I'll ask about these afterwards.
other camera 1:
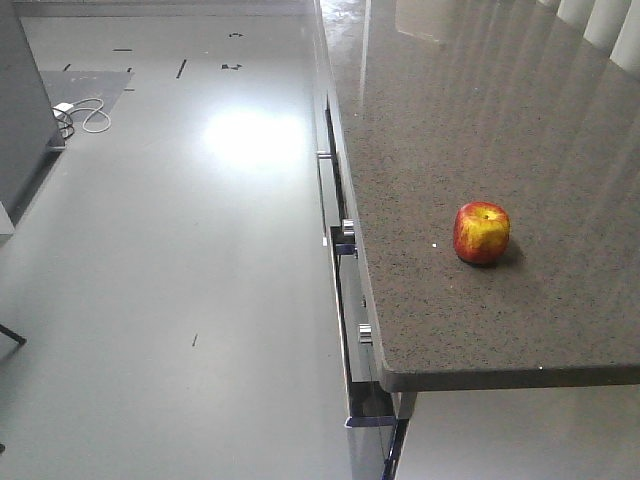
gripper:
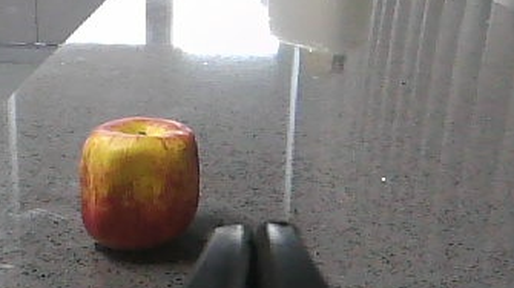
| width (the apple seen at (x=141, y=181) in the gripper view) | 6.5 centimeters. |
